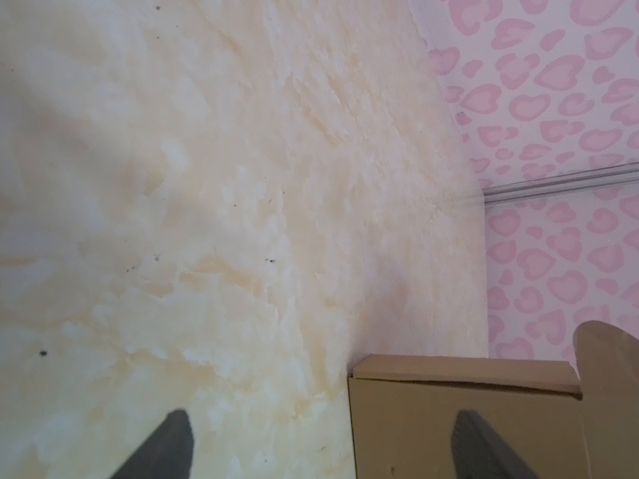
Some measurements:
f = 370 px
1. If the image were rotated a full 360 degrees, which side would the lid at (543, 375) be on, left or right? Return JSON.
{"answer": "right"}
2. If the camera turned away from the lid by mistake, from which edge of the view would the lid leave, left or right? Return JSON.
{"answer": "right"}
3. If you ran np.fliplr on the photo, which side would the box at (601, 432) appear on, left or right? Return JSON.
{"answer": "left"}
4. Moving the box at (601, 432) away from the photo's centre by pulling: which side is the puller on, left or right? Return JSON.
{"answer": "right"}
